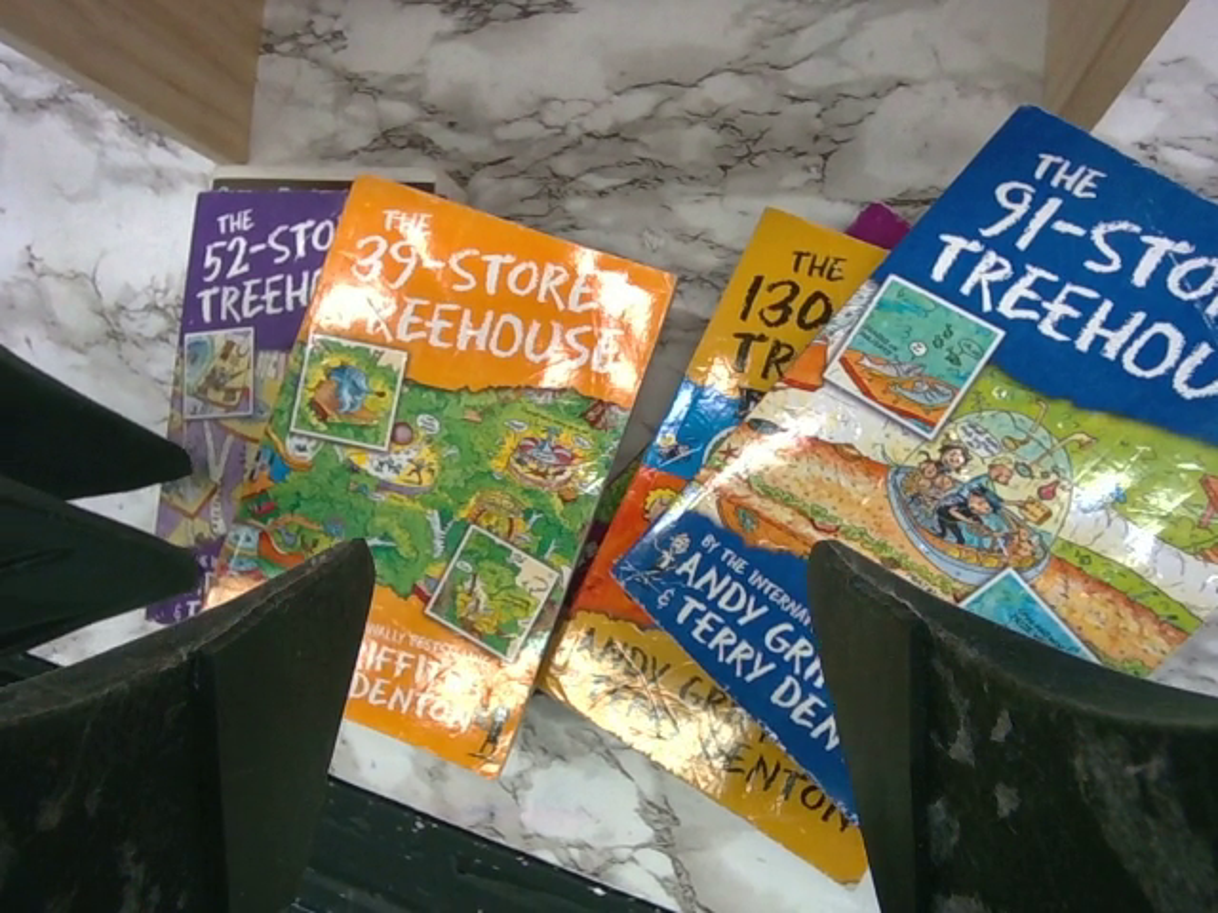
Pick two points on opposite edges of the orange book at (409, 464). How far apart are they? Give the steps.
True span ≈ 12.5 cm
Endpoints: (272, 416), (584, 527)
Span in pixels = √((584 - 272)² + (527 - 416)²) = 331 px
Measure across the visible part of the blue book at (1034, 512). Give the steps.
True span ≈ 12.9 cm
Endpoints: (827, 327), (1179, 642)
Span in pixels = √((1179 - 827)² + (642 - 327)²) = 472 px
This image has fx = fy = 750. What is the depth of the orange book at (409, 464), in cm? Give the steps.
Distance from the camera = focal length · true span / span in pixels = 750 · 12.5 / 331 = 28.3 cm
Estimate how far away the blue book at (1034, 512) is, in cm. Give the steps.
Distance from the camera = focal length · true span / span in pixels = 750 · 12.9 / 472 = 20.5 cm
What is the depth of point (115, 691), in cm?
7.8
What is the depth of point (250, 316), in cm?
32.3
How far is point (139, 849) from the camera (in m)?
0.08
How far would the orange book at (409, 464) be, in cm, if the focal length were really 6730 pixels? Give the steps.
Distance from the camera = focal length · true span / span in pixels = 6730 · 12.5 / 331 = 254.2 cm
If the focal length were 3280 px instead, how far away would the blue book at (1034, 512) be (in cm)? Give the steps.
Distance from the camera = focal length · true span / span in pixels = 3280 · 12.9 / 472 = 89.6 cm
